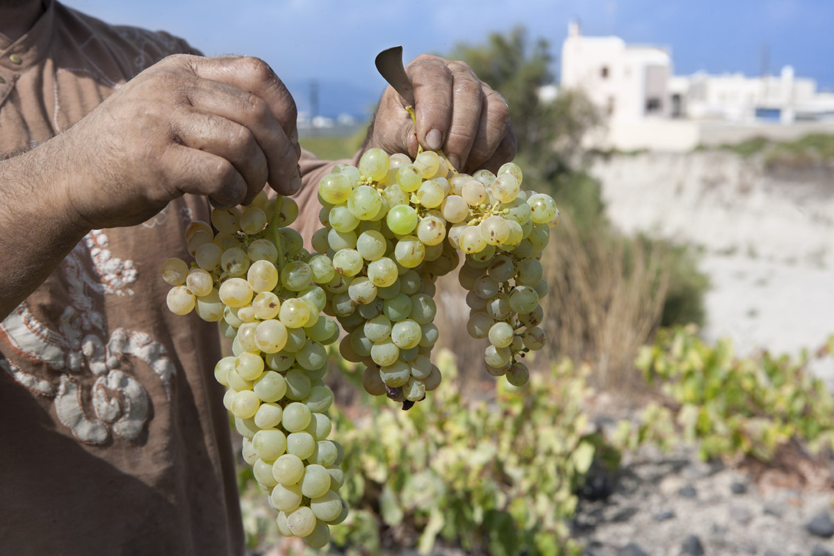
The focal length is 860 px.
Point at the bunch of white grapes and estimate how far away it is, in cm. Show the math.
Location: (270, 354)
Opposite edges: (234, 209), (320, 547)
Span in the image = √((320 − 234)² + (547 − 209)²) = 349 px
Real span ≈ 24.0 cm
Distance = focal length × real span / span in the image = 860 × 24.0 / 349 = 59.1 cm
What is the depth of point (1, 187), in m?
0.587
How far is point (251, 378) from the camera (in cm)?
58.5
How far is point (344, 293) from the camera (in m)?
0.619
